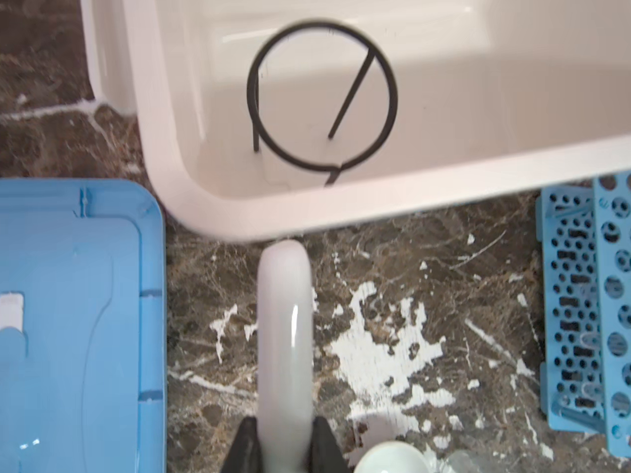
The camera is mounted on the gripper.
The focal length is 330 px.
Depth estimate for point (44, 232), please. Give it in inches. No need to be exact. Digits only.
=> 10
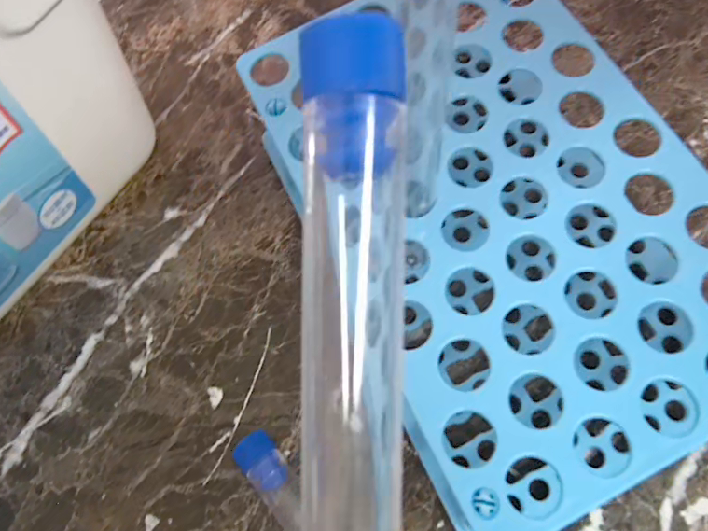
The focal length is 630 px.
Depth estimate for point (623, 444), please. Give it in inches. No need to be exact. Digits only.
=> 7
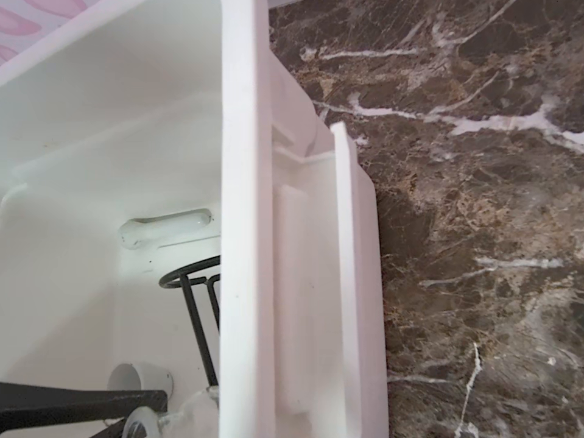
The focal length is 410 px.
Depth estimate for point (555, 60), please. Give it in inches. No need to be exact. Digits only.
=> 9
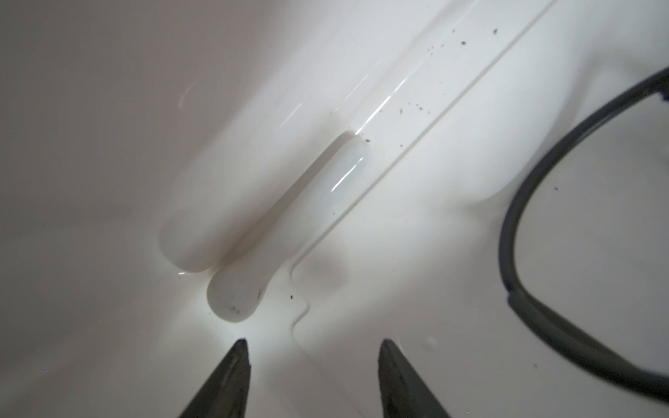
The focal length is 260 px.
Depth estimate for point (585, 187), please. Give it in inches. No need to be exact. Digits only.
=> 4
